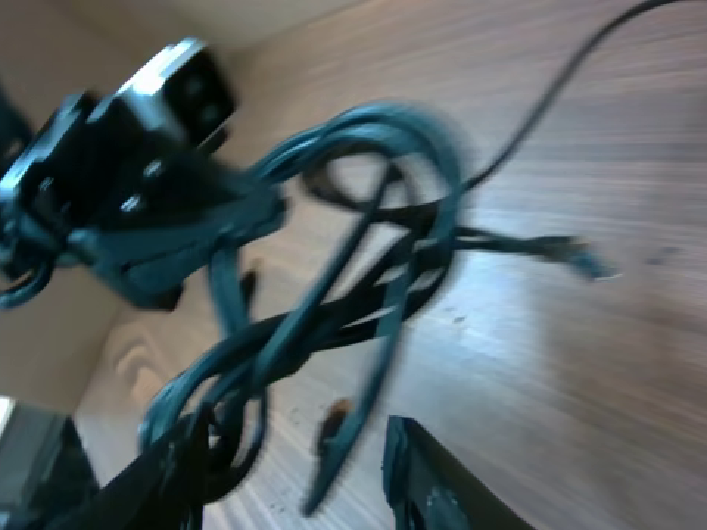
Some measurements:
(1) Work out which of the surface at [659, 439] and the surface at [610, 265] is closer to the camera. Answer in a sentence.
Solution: It looks like the surface at [659, 439] is nearer.
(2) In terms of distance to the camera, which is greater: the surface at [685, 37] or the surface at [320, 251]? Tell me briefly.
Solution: The surface at [320, 251], I'd say.
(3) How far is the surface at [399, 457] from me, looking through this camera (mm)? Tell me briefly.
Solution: Maybe 89 mm.
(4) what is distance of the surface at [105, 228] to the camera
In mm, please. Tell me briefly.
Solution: Depth: 188 mm.
